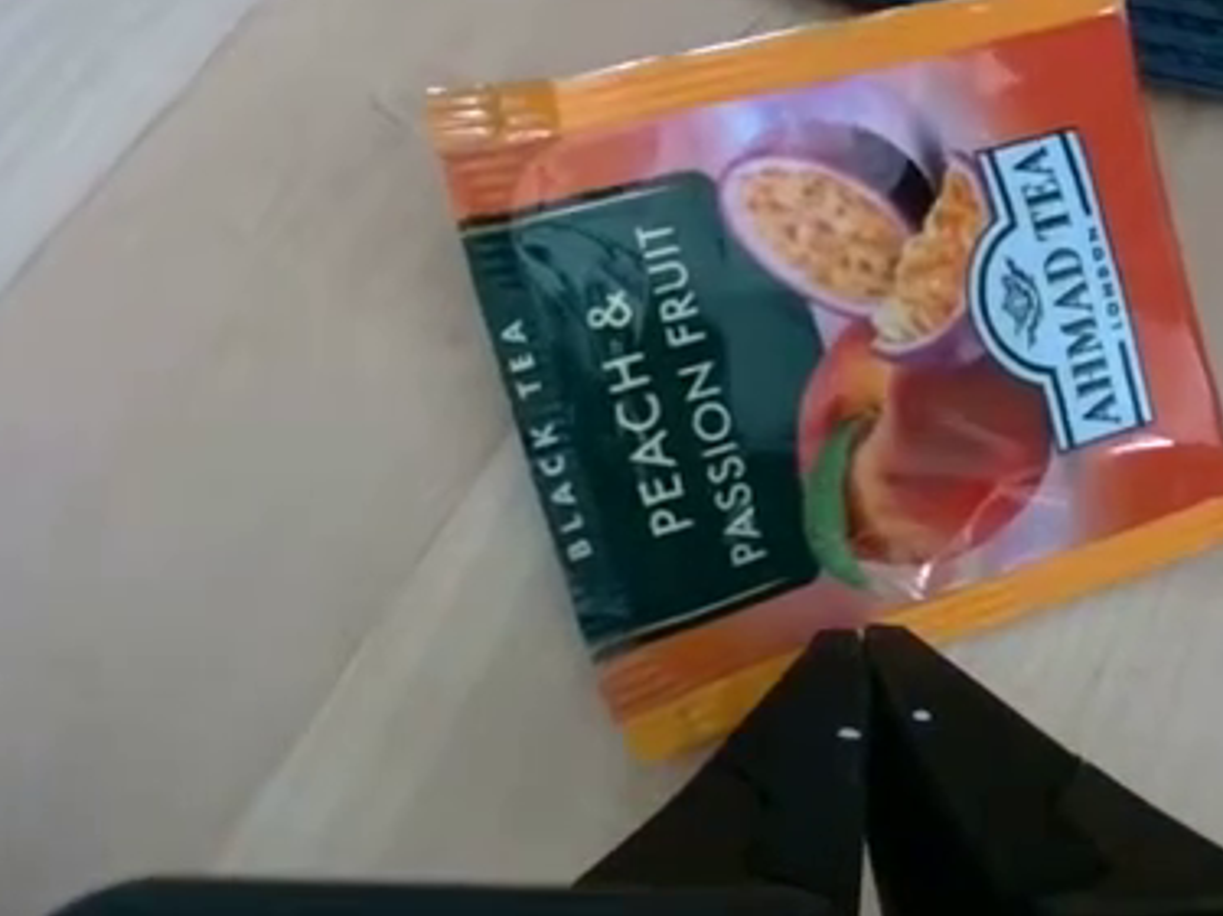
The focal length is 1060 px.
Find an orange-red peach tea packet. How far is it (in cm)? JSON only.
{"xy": [816, 236], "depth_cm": 10.7}
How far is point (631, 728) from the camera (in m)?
0.102
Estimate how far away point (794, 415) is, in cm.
10.7
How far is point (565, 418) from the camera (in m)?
0.102
